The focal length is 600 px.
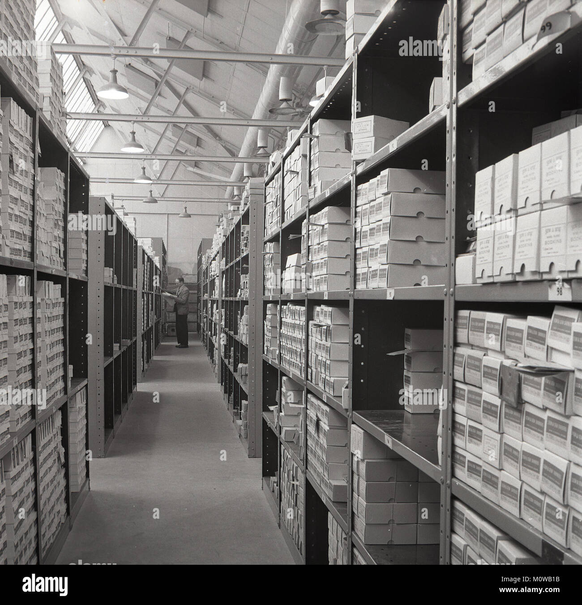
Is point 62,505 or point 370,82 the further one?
point 62,505

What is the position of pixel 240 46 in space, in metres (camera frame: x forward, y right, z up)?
(8.69, -0.74, 3.72)

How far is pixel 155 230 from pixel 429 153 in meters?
22.0

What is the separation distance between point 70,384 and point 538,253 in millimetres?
3722

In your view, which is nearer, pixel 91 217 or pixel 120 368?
pixel 91 217

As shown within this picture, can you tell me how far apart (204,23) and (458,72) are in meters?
7.88

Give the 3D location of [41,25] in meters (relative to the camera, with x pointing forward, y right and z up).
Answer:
(12.47, -5.20, 5.79)

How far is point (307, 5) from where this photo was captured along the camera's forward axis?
582 cm

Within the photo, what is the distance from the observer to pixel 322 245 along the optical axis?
319 cm

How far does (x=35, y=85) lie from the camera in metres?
3.25

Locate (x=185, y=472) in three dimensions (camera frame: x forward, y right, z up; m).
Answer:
(5.33, -0.94, -1.52)

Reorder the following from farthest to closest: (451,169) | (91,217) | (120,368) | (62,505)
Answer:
(120,368) > (91,217) > (62,505) > (451,169)

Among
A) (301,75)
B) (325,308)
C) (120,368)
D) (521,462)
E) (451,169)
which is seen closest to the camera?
(521,462)

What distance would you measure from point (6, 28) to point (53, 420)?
217cm

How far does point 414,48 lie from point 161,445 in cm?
498

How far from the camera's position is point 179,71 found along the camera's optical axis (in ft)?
36.1

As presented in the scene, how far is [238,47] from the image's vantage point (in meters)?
8.73

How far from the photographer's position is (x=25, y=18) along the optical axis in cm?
305

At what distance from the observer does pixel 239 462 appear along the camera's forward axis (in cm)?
573

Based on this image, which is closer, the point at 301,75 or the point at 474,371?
the point at 474,371

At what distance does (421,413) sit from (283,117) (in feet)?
27.1

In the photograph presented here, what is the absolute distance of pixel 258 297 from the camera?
5.84 meters

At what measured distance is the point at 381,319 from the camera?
260cm
